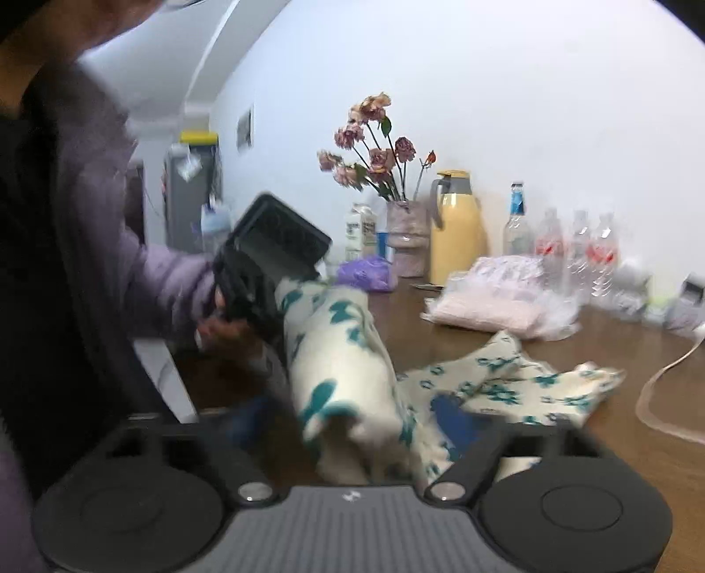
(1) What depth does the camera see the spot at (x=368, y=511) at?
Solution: roughly 4.9 cm
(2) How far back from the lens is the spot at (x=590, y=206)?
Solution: roughly 57.9 cm
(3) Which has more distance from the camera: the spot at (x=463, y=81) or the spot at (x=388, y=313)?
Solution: the spot at (x=463, y=81)
